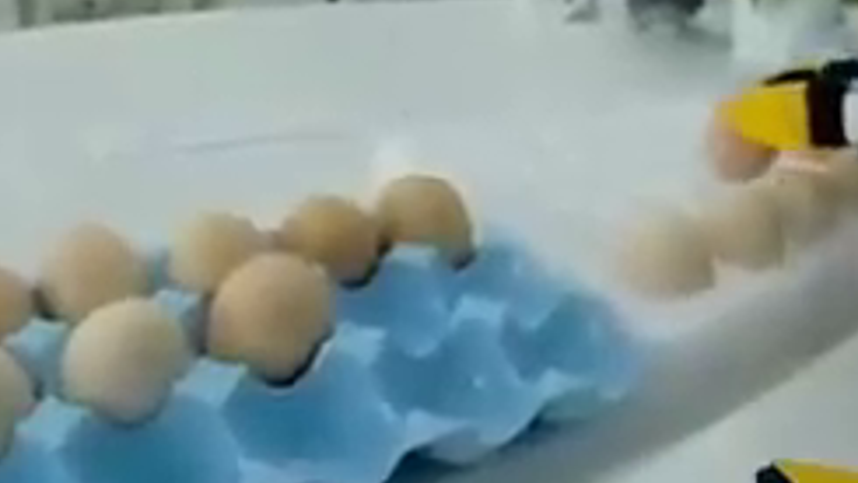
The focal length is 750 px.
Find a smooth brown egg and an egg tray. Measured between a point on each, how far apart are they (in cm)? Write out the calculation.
Smooth brown egg: at (274, 299), depth ~ 23.2 cm
Egg tray: at (446, 358), depth ~ 23.5 cm
Offset across the image ~ 6.0 cm
Depth offset = 23.5 - 23.2 = 0.3 cm
Straight-line distance = sqrt(offset across the image**2 + depth offset**2) = sqrt(6.0**2 + 0.3**2) = 6.0 cm
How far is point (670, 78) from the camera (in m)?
0.726
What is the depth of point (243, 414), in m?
0.202
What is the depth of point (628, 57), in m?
0.809
